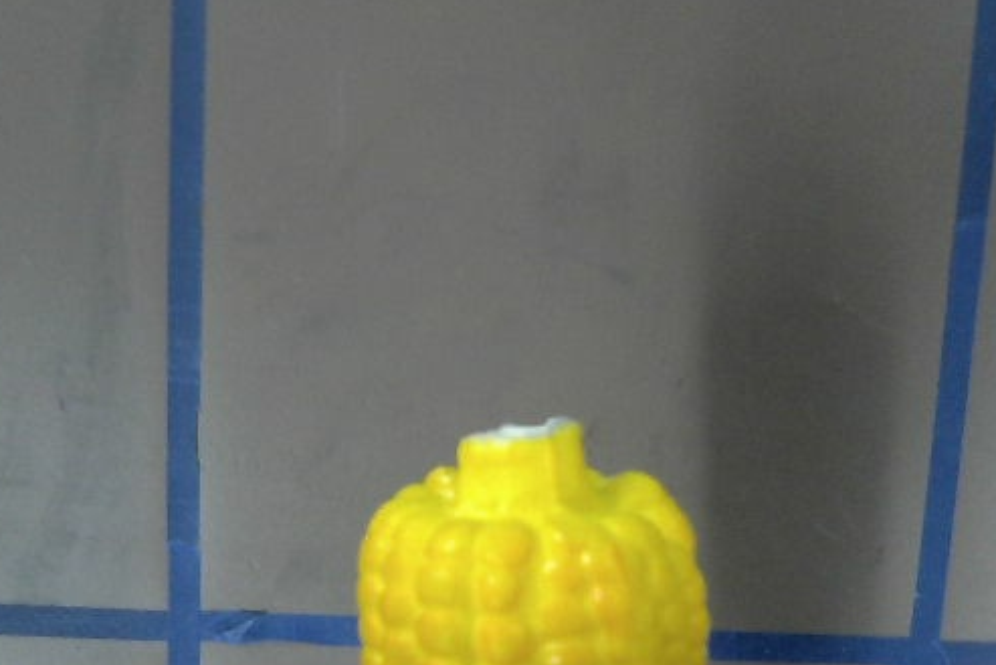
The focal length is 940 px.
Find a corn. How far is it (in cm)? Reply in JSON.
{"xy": [532, 597], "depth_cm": 11.1}
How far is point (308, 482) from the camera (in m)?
0.29
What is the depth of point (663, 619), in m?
0.12
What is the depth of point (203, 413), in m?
0.28
